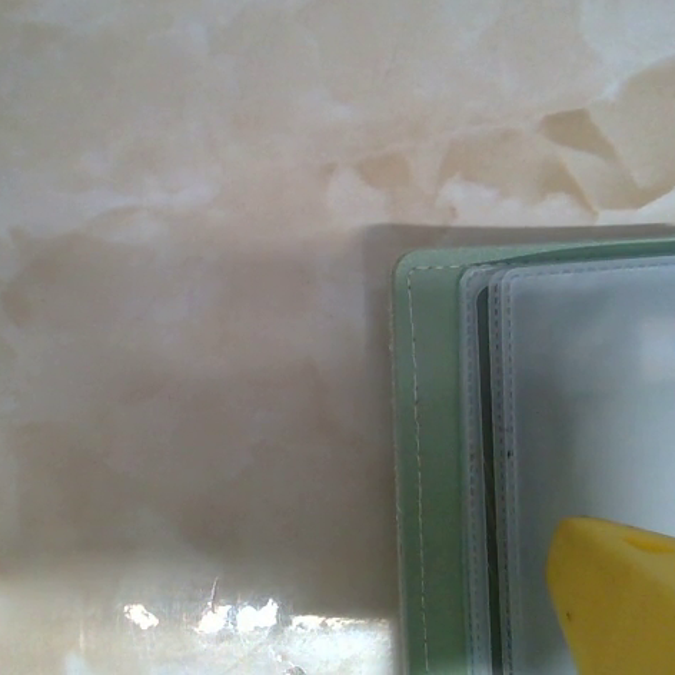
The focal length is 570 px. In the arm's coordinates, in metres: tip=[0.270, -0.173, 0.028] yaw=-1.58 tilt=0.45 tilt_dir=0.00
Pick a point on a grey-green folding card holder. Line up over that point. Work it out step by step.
Grey-green folding card holder: pixel (439, 485)
Spot straight below the gripper: (268, 508)
Error right in the image ≈ 0.031 m
Error up in the image ≈ 0.007 m
Image right, in the arm's axes = (cos(yaw), sin(yaw)) = (cos(-1.58), sin(-1.58)) = (-0.009, -1.000)
Image up, in the arm's axes = (-sin(yaw), cos(yaw)) = (1.000, -0.009)
Move = error right * image right + error up * image up = 0.031 * (-0.009, -1.000) + 0.007 * (1.000, -0.009) = (0.007, -0.031) m
Goal = tip + move = (0.270, -0.173) + (0.007, -0.031) = (0.277, -0.204) m
Length of the move = sqrt(0.007^2 + (-0.031)^2) = 0.032 m
Lined up already (within 0.02 m)? 0.032 >= 0.02, so no
